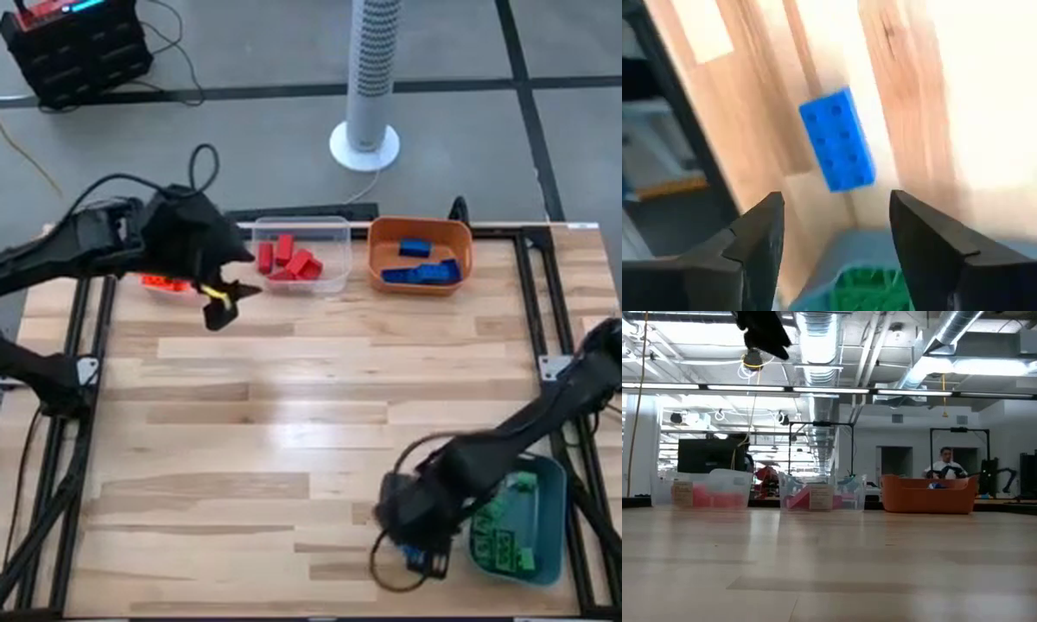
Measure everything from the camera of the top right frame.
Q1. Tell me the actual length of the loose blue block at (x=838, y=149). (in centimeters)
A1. Looks like 6.6 centimeters.

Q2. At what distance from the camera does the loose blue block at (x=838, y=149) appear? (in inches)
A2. 7.3 inches.

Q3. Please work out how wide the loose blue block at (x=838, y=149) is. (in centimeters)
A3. Something like 3.5 centimeters.

